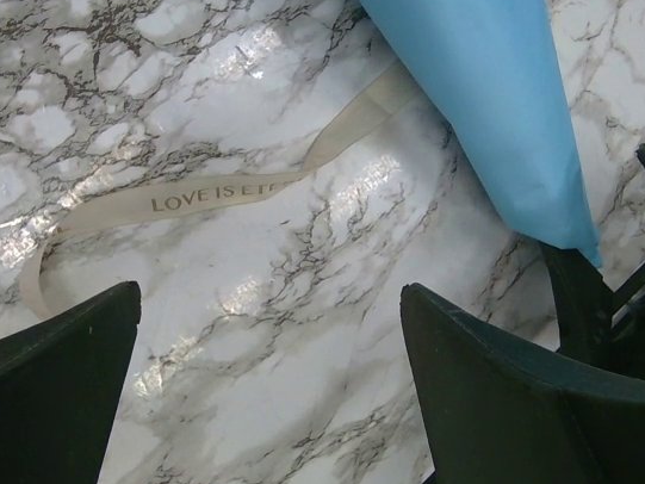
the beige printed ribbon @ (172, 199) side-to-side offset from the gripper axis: left: 62 millimetres
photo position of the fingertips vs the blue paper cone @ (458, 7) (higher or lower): lower
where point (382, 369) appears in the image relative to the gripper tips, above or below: below
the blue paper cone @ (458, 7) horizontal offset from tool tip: right: 91 millimetres
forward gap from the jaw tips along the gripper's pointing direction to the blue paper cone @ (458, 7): 153 millimetres
